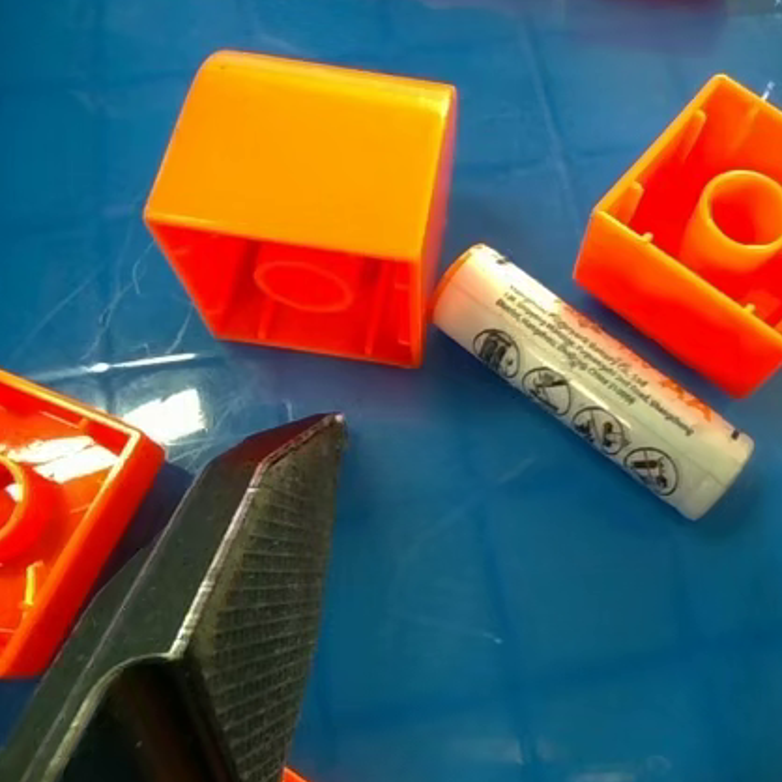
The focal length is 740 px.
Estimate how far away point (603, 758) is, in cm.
10.1
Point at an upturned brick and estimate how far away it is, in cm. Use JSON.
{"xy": [743, 231], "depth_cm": 11.3}
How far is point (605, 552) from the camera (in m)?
0.110
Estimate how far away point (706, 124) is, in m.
0.114
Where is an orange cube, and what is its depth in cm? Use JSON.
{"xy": [305, 202], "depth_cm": 8.9}
